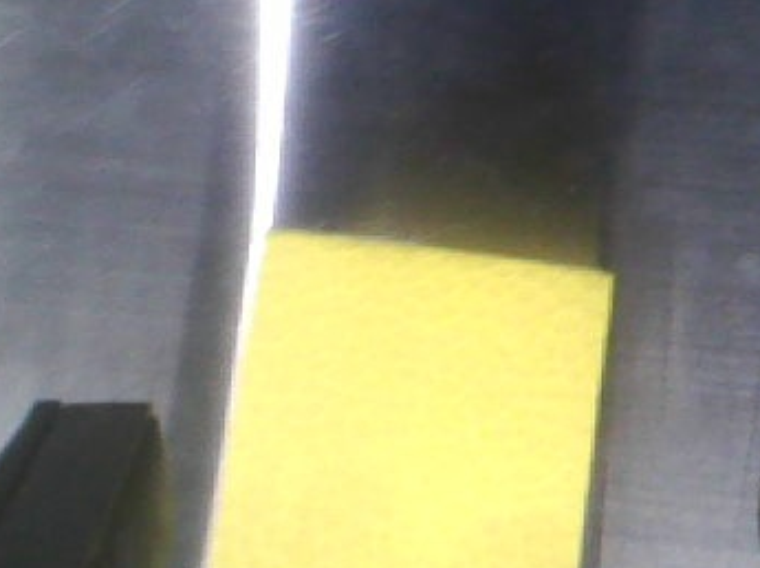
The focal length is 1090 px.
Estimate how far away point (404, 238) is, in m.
0.237
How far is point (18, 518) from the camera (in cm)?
8.9
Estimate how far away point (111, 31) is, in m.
0.249
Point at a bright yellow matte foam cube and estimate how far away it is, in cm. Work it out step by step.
Position in the image: (408, 472)
Endpoints: (231, 413), (591, 462)
Apparent size = √((591 - 231)² + (462 - 413)²) = 363 px
Physical size ≈ 5.2 cm
Distance = focal length · physical size / apparent size = 1090 · 5.2 / 363 = 15.6 cm
